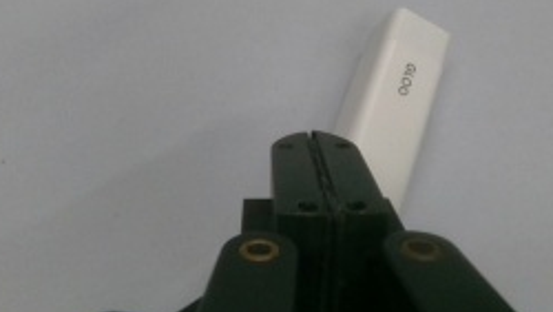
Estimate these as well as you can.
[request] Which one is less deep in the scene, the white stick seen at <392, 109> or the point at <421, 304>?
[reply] the point at <421, 304>
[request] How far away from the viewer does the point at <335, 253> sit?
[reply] roughly 7.9 centimetres
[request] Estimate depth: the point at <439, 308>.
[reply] roughly 6.1 centimetres
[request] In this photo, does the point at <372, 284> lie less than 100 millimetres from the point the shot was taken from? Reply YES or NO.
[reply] YES
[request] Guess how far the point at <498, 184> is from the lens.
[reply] roughly 14.3 centimetres
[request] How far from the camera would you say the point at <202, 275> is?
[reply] roughly 12.8 centimetres
